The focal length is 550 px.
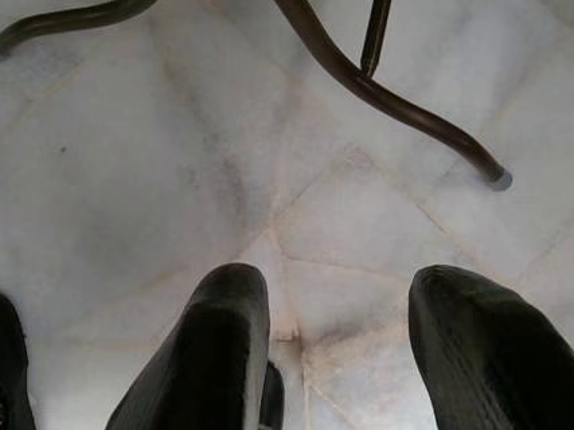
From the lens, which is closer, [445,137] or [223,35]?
[445,137]

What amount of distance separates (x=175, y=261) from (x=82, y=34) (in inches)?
12.09

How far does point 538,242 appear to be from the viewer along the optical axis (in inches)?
26.44

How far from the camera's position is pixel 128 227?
0.651 metres

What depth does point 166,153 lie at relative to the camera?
2.177 feet

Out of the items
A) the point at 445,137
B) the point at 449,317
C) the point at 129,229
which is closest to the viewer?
the point at 449,317

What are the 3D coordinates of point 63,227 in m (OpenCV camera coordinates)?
(-0.271, 0.015, 0.647)

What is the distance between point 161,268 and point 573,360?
61.1 centimetres

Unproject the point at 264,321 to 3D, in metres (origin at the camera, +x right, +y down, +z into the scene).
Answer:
(-0.004, 0.020, 0.099)

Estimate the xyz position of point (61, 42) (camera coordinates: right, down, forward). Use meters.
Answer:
(-0.282, -0.215, 0.675)

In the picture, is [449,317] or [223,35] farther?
[223,35]

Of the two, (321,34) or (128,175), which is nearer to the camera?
(321,34)

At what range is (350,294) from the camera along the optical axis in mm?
651

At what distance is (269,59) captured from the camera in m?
0.682

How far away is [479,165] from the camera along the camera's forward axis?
24.80 inches

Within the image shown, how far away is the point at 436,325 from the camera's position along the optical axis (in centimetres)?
8.5

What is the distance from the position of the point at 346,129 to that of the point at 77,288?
0.378 m

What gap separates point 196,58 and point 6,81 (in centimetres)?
23.9

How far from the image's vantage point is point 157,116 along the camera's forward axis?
0.668m

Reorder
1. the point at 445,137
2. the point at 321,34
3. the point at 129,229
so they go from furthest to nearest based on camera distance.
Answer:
1. the point at 129,229
2. the point at 445,137
3. the point at 321,34

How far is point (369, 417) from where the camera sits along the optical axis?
0.630 metres

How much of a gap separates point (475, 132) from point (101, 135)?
457mm

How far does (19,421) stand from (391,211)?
1.644 feet
